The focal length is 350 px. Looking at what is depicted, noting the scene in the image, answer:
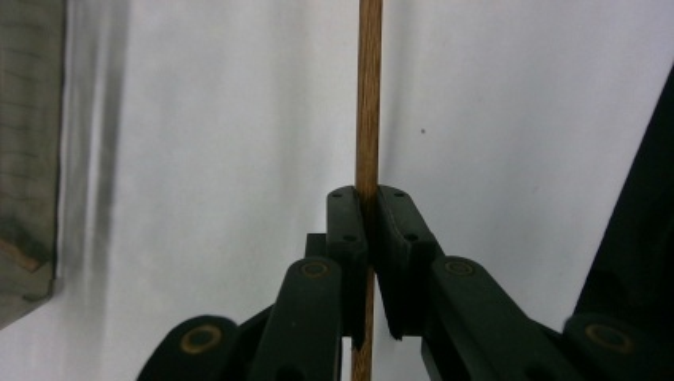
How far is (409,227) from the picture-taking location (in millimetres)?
79

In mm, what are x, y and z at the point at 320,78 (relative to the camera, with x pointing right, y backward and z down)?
(-7, -141, -46)

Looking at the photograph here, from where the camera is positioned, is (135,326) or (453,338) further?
(135,326)

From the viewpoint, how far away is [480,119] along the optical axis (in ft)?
0.464

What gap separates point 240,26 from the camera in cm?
13.9

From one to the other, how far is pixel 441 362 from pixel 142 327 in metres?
0.152

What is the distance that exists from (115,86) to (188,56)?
3.4cm

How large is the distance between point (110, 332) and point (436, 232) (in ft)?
0.525

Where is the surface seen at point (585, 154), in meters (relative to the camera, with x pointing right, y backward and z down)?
(0.103, -0.142, -0.015)

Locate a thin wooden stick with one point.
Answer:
[367, 96]

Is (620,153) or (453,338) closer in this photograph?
(453,338)

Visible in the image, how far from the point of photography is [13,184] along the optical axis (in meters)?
0.128

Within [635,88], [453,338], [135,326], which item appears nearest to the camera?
[453,338]

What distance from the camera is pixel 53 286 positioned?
15.8cm

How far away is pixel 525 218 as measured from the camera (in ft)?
0.484

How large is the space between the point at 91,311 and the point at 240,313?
72 mm

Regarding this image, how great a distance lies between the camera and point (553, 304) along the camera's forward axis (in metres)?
0.153

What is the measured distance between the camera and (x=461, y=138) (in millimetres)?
143
